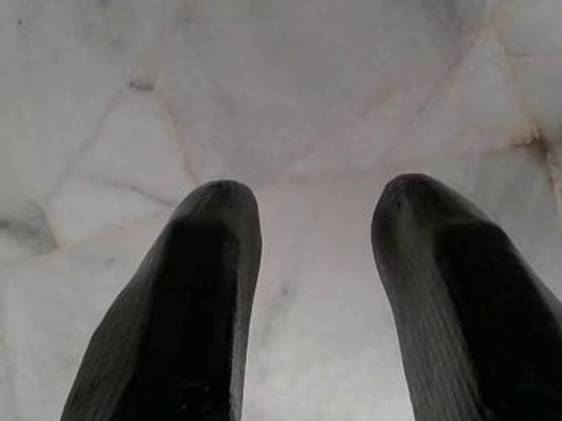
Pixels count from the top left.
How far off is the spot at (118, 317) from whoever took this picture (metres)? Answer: approx. 0.074 m
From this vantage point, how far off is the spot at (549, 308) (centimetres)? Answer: approx. 6.6 cm
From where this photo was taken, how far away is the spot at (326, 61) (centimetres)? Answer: approx. 68.6 cm
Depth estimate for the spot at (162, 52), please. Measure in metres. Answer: approx. 0.724 m
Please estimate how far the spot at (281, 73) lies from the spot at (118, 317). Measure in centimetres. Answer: approx. 64.8 cm
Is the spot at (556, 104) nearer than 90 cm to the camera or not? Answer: yep
